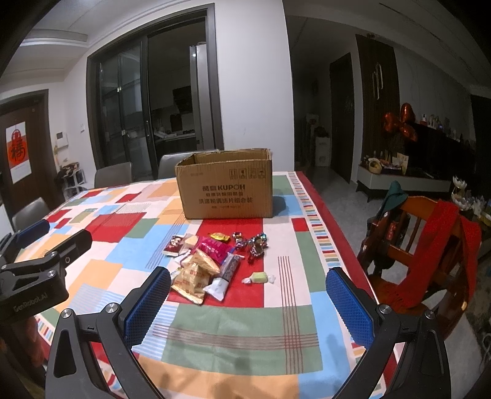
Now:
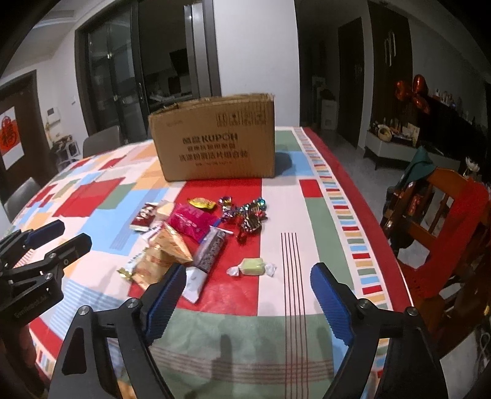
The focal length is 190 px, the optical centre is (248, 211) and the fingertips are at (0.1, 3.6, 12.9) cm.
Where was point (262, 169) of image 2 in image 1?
[263, 212]
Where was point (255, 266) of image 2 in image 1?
[261, 277]
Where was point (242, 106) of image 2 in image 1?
[249, 164]
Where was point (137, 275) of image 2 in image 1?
[174, 285]
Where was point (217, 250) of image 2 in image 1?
[234, 268]
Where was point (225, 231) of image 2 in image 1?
[238, 255]
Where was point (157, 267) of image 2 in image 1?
[194, 277]
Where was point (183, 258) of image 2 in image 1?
[212, 271]
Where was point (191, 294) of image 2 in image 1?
[218, 295]
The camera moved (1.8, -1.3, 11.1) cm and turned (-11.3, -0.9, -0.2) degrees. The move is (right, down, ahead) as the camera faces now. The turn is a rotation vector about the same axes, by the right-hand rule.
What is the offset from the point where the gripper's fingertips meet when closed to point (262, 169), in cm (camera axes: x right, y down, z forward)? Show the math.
In image 1: (263, 212)
Lens distortion: small
Corrected for the turn = (263, 212) rotated by (11.3, 0.9, 0.2) degrees = (266, 174)
Disparity in y = 174 - 169 = 5 px, too small to triangulate
Depth ≈ 35.1 cm
Right of the camera = (x - centre x) · depth / focal length = (262 - 248) · 35.1 / 190 = 2.6 cm
Down from the camera = (y - centre y) · depth / focal length = (169 - 211) · 35.1 / 190 = -7.8 cm
From the fingertips = (right, down, depth) - fingertips = (2.6, -7.8, 35.1) - (0.1, 3.6, 12.9) = (2.5, -11.4, 22.2) cm
Would closing now pinch that exact spot? no
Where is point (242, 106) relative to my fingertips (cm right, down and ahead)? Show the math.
In image 1: (249, 164)
Lens distortion: too large to triangulate
Depth ≈ 27.3 cm
Right of the camera ≈ -0.9 cm
Down from the camera ≈ -17.0 cm
From the fingertips = (right, down, depth) - fingertips = (-0.9, -17.0, 27.3) - (0.1, 3.6, 12.9) = (-1.0, -20.6, 14.4) cm
Would closing now pinch that exact spot? no
